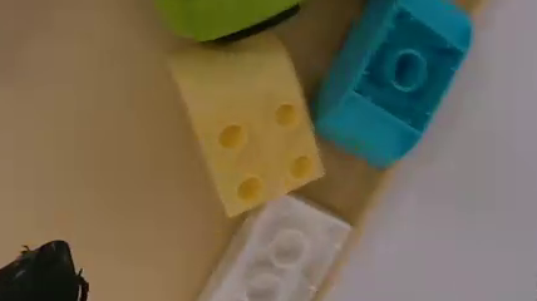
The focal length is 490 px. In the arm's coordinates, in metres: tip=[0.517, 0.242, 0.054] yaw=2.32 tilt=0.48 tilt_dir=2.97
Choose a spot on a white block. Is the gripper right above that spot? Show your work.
White block: at (257, 296)
Where the gripper would land: (242, 190)
Offset right in the image ≈ 0.006 m
Offset up in the image ≈ -0.041 m
Image right, in the arm's axes = (cos(yaw), sin(yaw)) = (cos(2.32), sin(2.32)) = (-0.681, 0.732)
Image up, in the arm's axes = (-sin(yaw), cos(yaw)) = (-0.732, -0.681)
Move = offset right × image right + offset up × image up = 0.006 × (-0.681, 0.732) + (-0.041) × (-0.732, -0.681) = (0.026, 0.032) m
Goal = tip + move = (0.517, 0.242) + (0.026, 0.032) = (0.543, 0.274) m
Distance to move = √(0.026² + 0.032²) = 0.041 m
Lined up (within 0.02 m)? 0.041 ≥ 0.02, so no
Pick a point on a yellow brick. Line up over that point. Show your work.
Yellow brick: at (240, 87)
Where the gripper would land: (242, 190)
Offset right in the image ≈ 0.001 m
Offset up in the image ≈ 0.029 m
Image right, in the arm's axes = (cos(yaw), sin(yaw)) = (cos(2.32), sin(2.32)) = (-0.681, 0.732)
Image up, in the arm's axes = (-sin(yaw), cos(yaw)) = (-0.732, -0.681)
Move = offset right × image right + offset up × image up = 0.001 × (-0.681, 0.732) + 0.029 × (-0.732, -0.681) = (-0.022, -0.019) m
Goal = tip + move = (0.517, 0.242) + (-0.022, -0.019) = (0.495, 0.223) m
Distance to move = √((-0.022)² + (-0.019)²) = 0.029 m
Lined up already (within 0.02 m)? 0.029 ≥ 0.02, so no
